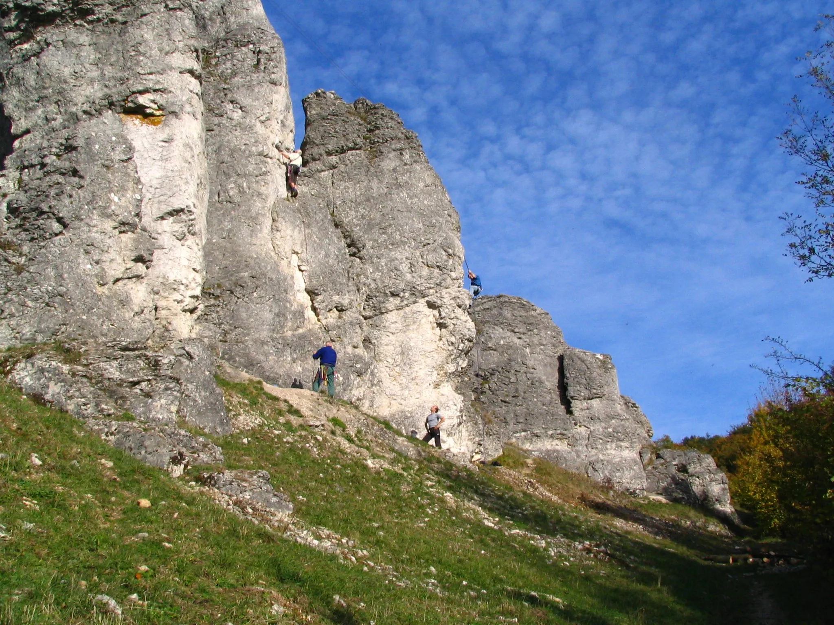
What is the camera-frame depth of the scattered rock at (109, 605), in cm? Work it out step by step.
Edges: (94, 597), (122, 616)
Real span across the line of sight ~ 28.2 cm
Span in pixels = sqrt((122 - 94)**2 + (616 - 597)**2) = 34 px
Focal length ~ 690 px
Distance from the camera = focal length * real span / span in pixels = 690 * 28.2 / 34 = 572.3 cm
